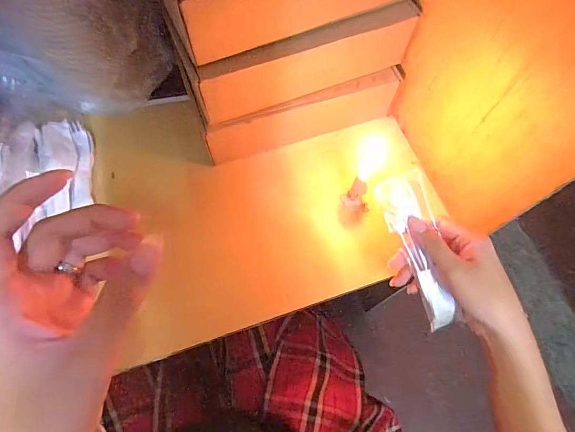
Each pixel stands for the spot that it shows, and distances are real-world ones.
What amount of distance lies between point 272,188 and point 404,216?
0.675ft

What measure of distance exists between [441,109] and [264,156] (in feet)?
0.777

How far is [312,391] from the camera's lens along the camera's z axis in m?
0.422

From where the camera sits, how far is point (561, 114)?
0.284 metres

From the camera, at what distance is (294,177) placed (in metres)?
0.488

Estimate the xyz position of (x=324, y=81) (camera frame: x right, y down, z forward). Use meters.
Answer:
(0.048, -0.171, 0.439)

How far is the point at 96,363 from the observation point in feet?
0.628

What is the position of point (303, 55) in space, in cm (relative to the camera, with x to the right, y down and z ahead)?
(2.0, -19.6, 42.1)

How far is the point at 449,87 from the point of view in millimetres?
399

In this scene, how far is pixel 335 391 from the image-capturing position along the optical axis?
0.435 meters

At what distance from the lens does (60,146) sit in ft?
1.432

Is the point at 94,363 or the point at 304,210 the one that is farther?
the point at 304,210

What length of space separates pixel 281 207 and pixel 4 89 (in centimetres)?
38.7

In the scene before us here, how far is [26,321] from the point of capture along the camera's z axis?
0.511ft

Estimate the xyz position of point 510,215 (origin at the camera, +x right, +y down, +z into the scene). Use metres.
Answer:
(0.238, 0.000, 0.368)

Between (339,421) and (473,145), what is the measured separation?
1.173 feet

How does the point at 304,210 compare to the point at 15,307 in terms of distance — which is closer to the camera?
the point at 15,307

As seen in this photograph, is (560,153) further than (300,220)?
No

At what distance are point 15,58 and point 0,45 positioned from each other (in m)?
0.019

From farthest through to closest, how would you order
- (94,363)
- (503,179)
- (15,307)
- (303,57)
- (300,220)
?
(300,220) > (303,57) > (503,179) > (94,363) > (15,307)

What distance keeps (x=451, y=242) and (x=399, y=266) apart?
0.181 feet

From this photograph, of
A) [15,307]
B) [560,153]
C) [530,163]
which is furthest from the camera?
[530,163]

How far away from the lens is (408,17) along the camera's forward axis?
0.397 m
